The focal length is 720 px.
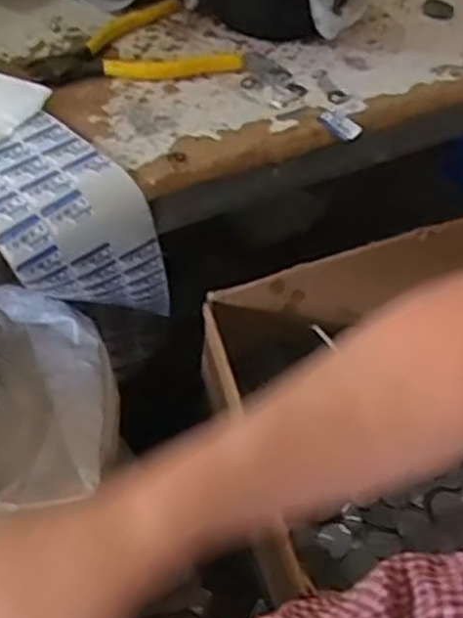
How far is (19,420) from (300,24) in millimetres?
438

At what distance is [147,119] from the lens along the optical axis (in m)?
0.577

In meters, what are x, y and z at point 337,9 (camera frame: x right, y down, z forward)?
(0.093, -0.262, 0.647)

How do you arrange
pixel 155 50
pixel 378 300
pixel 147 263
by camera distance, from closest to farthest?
pixel 147 263
pixel 155 50
pixel 378 300

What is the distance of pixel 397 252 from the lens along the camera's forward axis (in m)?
0.707

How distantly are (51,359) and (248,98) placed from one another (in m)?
0.285

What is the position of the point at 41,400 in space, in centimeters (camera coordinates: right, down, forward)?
(-17.6, 8.5, 66.6)

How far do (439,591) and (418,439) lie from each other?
0.537 ft

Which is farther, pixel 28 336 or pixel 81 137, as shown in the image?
pixel 28 336

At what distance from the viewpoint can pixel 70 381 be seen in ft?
2.098

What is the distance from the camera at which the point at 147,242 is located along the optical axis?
0.557 m

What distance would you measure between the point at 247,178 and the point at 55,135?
149mm

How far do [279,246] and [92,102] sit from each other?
2.889 ft

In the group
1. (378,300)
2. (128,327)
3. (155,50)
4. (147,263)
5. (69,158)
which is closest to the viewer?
(69,158)

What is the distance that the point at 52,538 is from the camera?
278 millimetres

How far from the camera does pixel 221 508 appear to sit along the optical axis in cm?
28.8

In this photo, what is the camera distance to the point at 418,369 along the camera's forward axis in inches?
12.71

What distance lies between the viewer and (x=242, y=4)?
2.205ft

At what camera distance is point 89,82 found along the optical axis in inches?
23.75

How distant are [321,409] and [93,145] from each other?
325 millimetres

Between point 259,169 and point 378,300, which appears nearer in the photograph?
point 259,169

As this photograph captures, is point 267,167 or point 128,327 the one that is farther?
point 128,327

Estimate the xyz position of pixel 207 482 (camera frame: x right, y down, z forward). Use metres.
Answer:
(-0.010, 0.070, 0.288)
